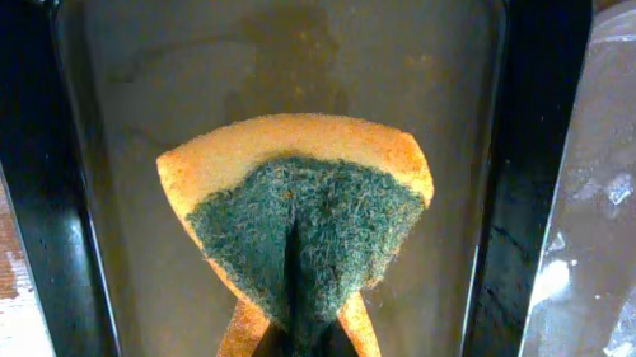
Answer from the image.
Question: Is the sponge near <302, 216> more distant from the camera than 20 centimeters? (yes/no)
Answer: no

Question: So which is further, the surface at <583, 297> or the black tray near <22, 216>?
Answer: surface at <583, 297>

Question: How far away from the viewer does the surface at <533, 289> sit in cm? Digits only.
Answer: 16.6

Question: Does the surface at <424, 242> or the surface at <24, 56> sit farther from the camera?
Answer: surface at <424, 242>

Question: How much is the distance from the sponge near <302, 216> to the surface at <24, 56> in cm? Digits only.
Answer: 12.7

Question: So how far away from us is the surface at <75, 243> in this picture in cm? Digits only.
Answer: 17.3

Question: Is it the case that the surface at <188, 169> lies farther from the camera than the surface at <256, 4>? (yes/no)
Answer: no

